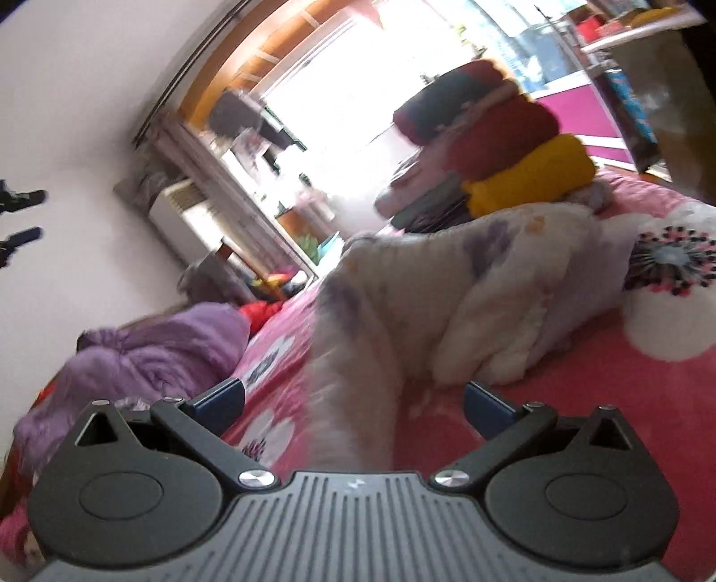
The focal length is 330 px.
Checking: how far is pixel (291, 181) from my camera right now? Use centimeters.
319.7 cm from the camera.
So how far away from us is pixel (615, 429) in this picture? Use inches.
The camera is 2.5 in from pixel (615, 429).
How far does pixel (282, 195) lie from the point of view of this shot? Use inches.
Estimated at 125.7 in.
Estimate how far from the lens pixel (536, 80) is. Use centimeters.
137.3 cm from the camera.
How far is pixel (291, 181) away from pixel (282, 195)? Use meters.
It comes to 0.175 m.
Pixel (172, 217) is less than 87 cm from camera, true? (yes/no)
no
